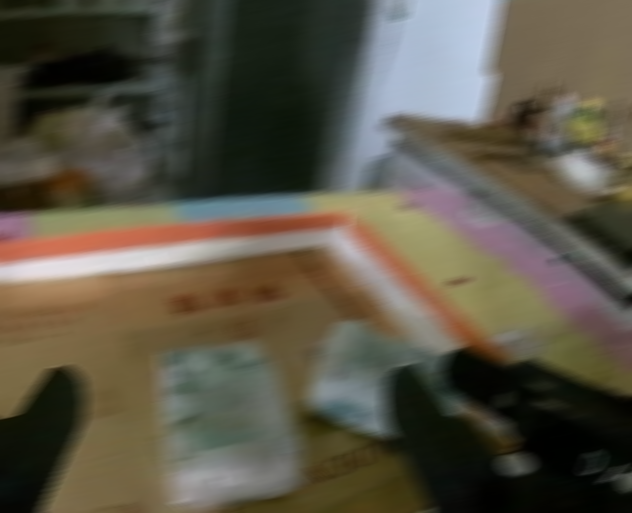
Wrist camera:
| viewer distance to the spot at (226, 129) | 184cm |
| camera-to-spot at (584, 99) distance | 117cm |
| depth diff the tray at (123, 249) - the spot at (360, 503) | 10cm |
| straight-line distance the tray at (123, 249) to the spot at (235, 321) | 9cm |
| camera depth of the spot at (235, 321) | 28cm |
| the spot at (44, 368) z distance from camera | 20cm |
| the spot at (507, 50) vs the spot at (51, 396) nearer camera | the spot at (51, 396) |
